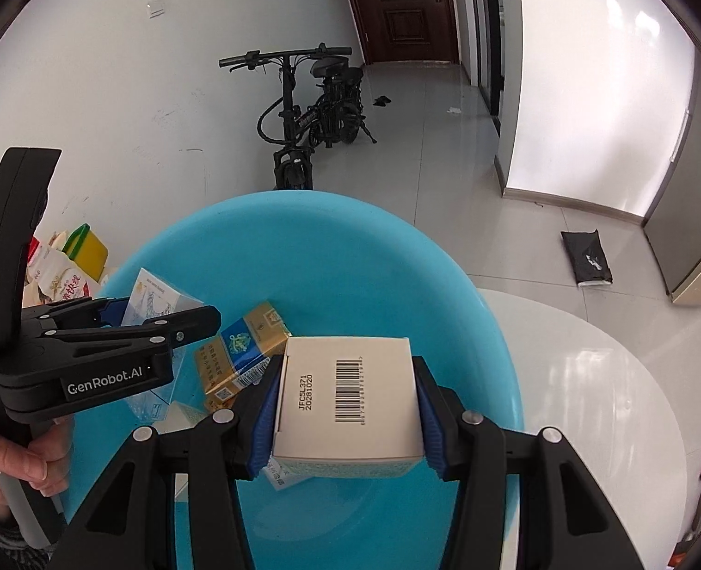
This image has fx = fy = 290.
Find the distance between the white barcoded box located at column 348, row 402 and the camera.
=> 9.3 cm
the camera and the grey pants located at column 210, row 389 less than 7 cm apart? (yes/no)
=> The camera can't see the grey pants from here.
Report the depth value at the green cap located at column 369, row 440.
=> I can't find the green cap in this picture.
